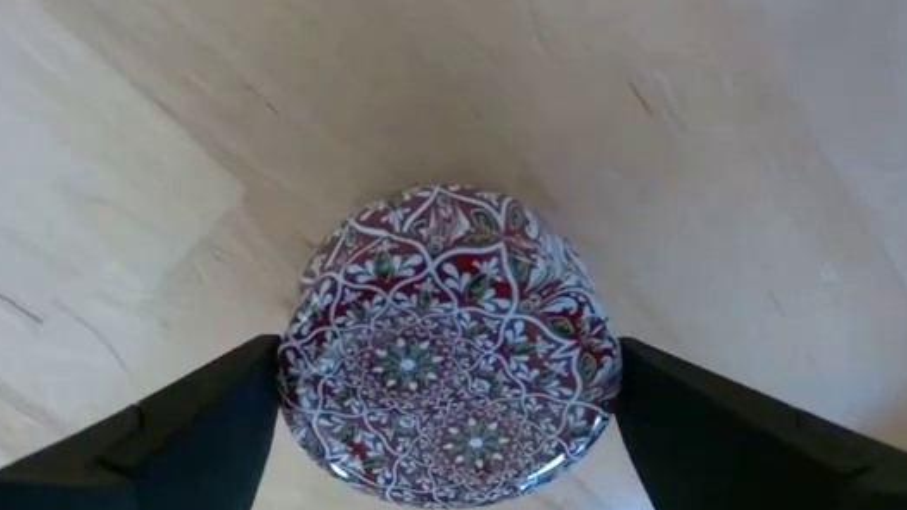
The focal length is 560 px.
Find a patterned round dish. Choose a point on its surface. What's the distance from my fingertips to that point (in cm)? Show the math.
Where the fingertips would meet: at (453, 361), depth ~ 10.9 cm
Patterned round dish: at (449, 347), depth ~ 9.3 cm
Forward = object depth - fingertip depth = 9.3 - 10.9 = -1.6 cm
Right of the fingertips ~ -0.2 cm
Down from the fingertips ~ -0.5 cm
Straight-line distance = sqrt(forward**2 + right**2 + down**2) = sqrt((-1.6)**2 + (-0.2)**2 + (-0.5)**2) = 1.7 cm
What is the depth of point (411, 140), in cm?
11.5
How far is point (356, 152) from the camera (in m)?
0.117
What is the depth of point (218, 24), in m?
0.106
